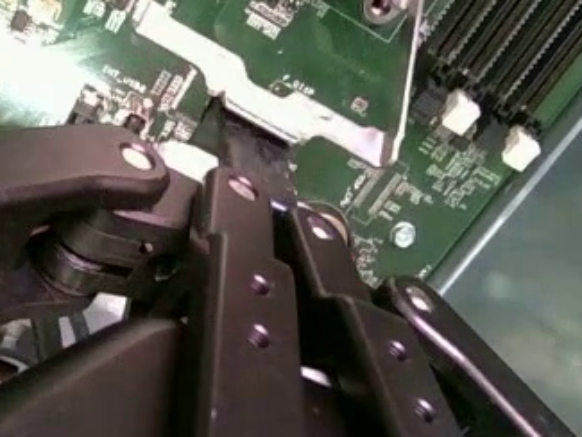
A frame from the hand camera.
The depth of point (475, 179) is 219 millimeters.
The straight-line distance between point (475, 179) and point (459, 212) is 11 millimeters.
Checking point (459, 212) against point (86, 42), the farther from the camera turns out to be point (459, 212).
